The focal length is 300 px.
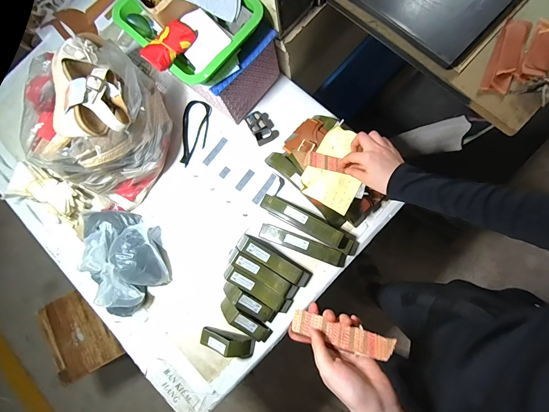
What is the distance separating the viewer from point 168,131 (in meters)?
0.68

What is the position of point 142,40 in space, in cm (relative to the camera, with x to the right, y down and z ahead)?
(-24.3, -30.4, 54.5)

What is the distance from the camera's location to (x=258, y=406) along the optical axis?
1260 millimetres

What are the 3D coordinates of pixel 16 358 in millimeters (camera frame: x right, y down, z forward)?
(-1127, 667, 1293)

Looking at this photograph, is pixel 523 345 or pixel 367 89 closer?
pixel 523 345

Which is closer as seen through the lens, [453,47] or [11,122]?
[453,47]

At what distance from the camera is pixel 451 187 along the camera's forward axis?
448 millimetres

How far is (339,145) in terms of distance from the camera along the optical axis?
58.2cm

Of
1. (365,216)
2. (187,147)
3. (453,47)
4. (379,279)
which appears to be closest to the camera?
(453,47)

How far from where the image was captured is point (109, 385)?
52.01 inches

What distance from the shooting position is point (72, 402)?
1.27m

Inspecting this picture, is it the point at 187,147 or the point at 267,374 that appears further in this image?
the point at 267,374

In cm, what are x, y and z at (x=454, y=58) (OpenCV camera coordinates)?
(30.7, -25.0, 50.2)

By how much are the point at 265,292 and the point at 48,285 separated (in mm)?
1319

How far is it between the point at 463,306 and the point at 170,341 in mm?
555

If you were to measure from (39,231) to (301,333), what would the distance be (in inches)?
26.54

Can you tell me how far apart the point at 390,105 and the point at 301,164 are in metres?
0.97

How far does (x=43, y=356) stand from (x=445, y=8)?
71.40 inches

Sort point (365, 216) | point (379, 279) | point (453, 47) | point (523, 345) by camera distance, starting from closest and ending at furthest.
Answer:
1. point (523, 345)
2. point (453, 47)
3. point (365, 216)
4. point (379, 279)

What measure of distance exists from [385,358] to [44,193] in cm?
73.3

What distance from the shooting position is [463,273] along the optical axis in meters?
1.30

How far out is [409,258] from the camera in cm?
135.6

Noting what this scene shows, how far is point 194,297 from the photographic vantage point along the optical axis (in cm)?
65.3
